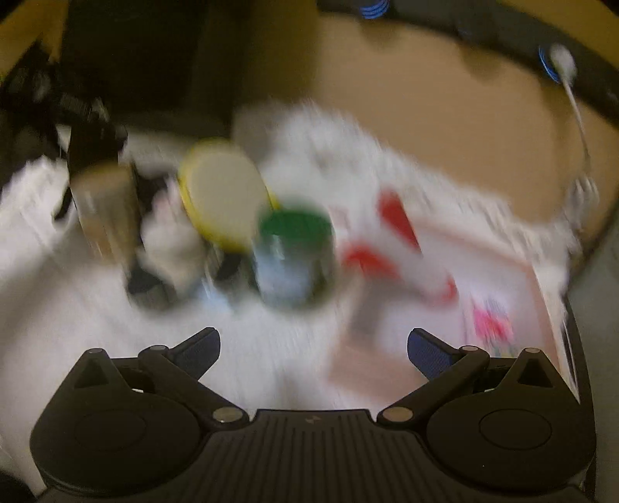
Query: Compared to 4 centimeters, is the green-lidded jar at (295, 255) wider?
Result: yep
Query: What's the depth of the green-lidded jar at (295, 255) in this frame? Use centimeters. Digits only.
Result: 22.0
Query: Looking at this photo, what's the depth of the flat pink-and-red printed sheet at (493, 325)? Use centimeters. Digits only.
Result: 25.9
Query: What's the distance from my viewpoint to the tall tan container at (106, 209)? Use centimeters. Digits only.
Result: 23.6
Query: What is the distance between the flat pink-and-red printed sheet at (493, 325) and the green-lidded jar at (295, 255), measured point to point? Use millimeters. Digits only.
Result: 219
